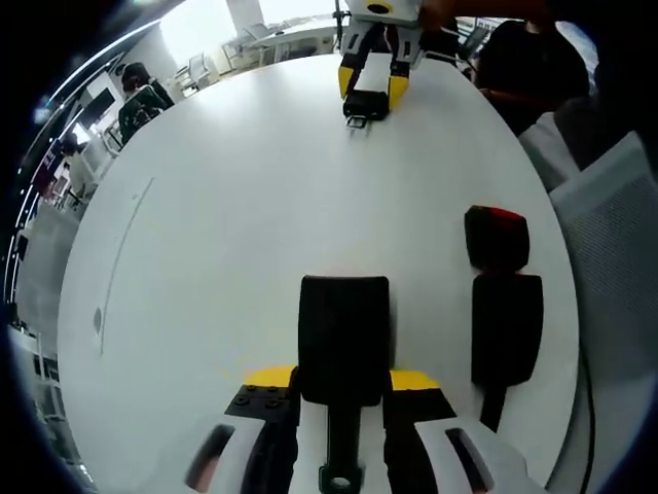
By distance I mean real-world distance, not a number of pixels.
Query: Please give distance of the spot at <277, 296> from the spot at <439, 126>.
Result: approx. 26.6 cm
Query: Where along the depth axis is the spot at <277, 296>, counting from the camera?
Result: approx. 15.6 cm
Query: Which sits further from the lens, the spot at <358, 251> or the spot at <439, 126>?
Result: the spot at <439, 126>
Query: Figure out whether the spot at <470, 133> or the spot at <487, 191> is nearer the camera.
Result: the spot at <487, 191>
